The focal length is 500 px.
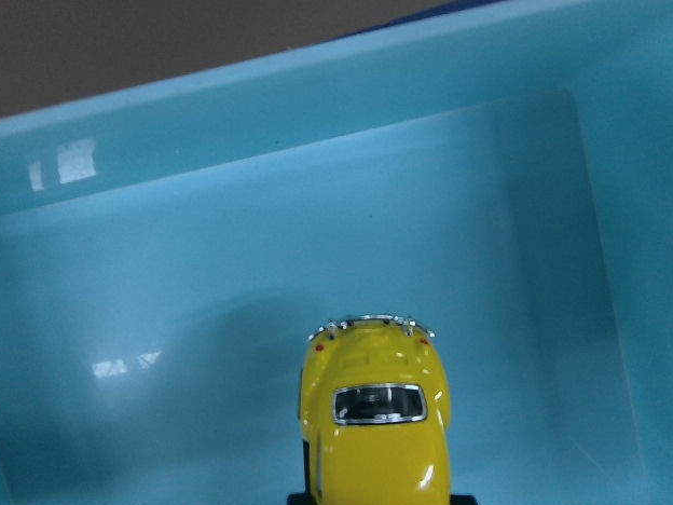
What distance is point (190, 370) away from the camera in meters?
0.236

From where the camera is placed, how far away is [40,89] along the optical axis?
0.225m

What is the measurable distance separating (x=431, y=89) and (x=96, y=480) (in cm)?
23.3

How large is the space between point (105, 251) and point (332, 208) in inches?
4.22

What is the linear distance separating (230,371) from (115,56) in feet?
0.504

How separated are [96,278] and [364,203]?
0.129m

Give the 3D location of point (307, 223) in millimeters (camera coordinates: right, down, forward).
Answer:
(-13, -13, 230)

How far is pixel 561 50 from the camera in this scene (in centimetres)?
17.0

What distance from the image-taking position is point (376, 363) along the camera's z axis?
0.140m

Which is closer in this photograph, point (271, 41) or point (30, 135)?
point (30, 135)

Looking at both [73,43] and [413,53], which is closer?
[413,53]

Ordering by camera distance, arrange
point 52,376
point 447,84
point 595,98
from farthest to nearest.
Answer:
point 52,376 > point 595,98 > point 447,84

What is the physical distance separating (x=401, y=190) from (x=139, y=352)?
0.144m

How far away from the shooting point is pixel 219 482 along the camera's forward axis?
24.1 centimetres

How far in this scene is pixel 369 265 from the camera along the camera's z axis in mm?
232

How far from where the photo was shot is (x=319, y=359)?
5.84 inches

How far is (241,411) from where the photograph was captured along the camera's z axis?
23.8 centimetres

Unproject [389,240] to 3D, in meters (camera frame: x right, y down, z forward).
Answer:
(0.025, -0.006, 0.231)

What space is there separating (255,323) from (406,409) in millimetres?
117

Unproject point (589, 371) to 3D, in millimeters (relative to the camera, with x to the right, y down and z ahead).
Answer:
(120, 57, 237)

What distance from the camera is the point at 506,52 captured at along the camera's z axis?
0.156 m

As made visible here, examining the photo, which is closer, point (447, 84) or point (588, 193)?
point (447, 84)

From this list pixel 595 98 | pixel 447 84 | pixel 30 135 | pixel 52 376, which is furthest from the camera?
pixel 52 376
